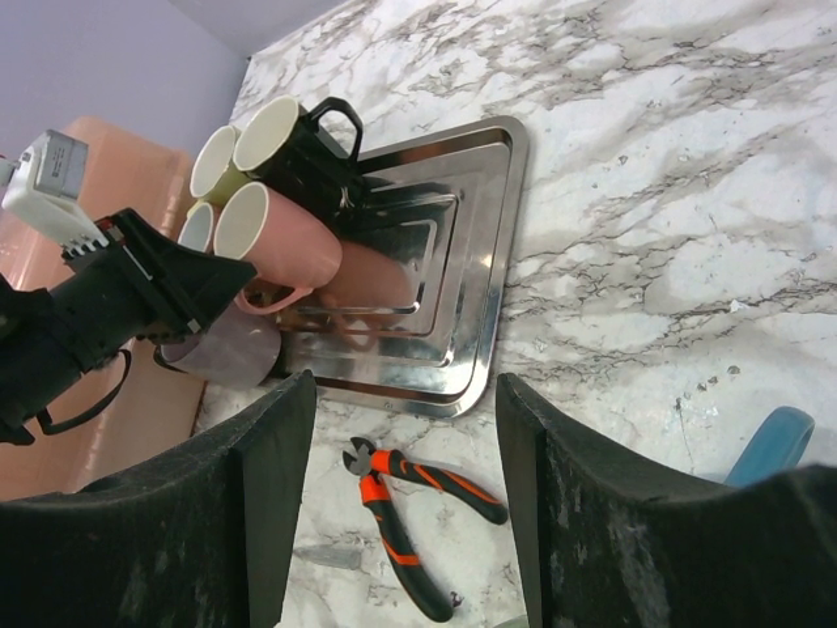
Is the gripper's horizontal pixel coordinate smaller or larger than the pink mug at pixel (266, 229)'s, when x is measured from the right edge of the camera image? Smaller
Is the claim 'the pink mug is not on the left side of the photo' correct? No
